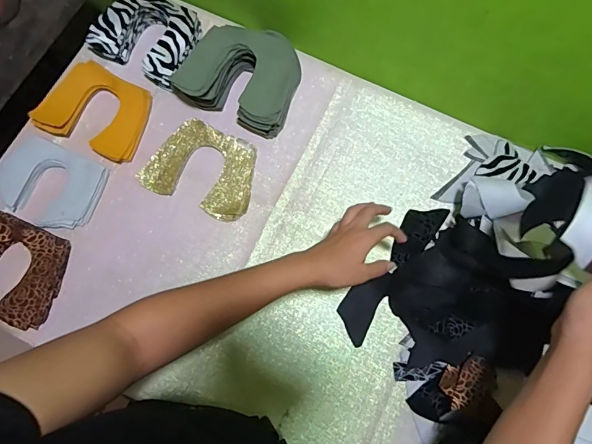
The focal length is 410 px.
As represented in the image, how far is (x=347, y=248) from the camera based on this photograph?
1.544 feet

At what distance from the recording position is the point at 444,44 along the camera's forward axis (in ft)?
1.81

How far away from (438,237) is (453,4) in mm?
310

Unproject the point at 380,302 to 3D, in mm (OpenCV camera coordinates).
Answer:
(121, 117, 595)

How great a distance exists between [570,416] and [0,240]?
0.72m

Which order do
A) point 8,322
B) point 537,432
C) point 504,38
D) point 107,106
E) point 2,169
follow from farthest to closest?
1. point 107,106
2. point 2,169
3. point 8,322
4. point 504,38
5. point 537,432

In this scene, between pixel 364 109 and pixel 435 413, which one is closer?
pixel 435 413

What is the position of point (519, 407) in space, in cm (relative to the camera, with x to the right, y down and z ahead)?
(19.7, 16.4, 36.8)

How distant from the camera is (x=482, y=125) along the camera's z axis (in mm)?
651

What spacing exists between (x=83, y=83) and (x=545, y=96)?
68.3 cm

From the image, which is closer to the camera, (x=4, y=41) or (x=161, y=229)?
(x=161, y=229)

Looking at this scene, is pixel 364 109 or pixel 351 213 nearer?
pixel 351 213

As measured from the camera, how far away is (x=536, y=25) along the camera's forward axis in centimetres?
47.5

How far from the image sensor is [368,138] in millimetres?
665

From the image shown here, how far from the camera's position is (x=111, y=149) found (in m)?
0.64

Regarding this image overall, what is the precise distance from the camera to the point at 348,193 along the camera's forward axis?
0.64 m

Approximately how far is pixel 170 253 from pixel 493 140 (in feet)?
1.75

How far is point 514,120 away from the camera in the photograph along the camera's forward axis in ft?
2.03

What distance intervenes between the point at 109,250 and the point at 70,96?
0.26 meters

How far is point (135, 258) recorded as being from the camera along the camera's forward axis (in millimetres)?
614

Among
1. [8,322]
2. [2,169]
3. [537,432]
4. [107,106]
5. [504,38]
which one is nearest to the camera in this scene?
[537,432]

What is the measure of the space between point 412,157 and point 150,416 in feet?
1.68

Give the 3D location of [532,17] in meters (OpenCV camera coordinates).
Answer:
(0.265, -0.230, 0.468)
